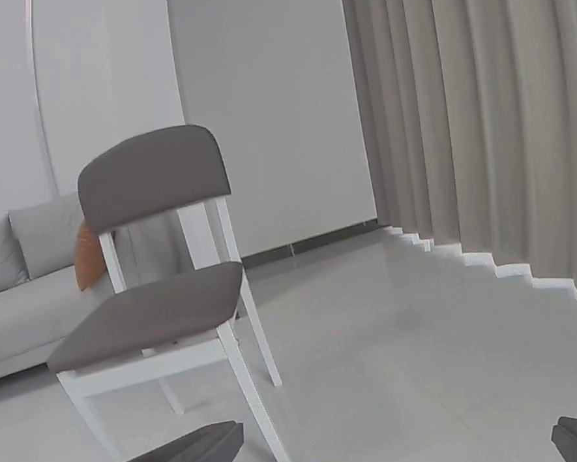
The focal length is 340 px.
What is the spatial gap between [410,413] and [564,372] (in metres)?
0.39

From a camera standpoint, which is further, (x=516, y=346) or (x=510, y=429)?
(x=516, y=346)

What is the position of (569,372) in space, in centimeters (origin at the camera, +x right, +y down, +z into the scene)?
(63.9, 33.5, 56.1)

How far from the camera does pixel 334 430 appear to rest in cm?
71.5

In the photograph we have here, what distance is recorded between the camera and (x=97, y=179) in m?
0.78

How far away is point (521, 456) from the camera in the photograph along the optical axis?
1.462 ft

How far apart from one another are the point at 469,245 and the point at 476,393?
2.646ft

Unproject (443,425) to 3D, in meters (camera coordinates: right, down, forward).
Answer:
(0.315, 0.424, 0.605)

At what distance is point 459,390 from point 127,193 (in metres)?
0.91

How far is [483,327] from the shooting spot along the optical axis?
2.826 feet

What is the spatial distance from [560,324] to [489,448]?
1.573ft

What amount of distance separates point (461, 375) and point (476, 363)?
59mm

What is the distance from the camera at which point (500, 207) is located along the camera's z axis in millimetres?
1070

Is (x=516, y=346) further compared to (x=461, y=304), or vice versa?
(x=461, y=304)

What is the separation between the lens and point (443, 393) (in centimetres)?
69.2

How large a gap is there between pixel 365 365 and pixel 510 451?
1.567 ft

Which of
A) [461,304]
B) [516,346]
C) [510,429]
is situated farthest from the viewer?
[461,304]

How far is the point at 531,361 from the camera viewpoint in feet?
2.14

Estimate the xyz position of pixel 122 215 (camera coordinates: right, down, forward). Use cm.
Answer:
(-38.8, -4.0, 79.0)

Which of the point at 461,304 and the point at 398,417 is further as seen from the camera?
the point at 461,304

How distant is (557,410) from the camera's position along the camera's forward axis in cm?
49.4

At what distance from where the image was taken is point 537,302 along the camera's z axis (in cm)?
86.0

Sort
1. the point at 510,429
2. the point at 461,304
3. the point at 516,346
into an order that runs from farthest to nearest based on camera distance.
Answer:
the point at 461,304 > the point at 516,346 > the point at 510,429
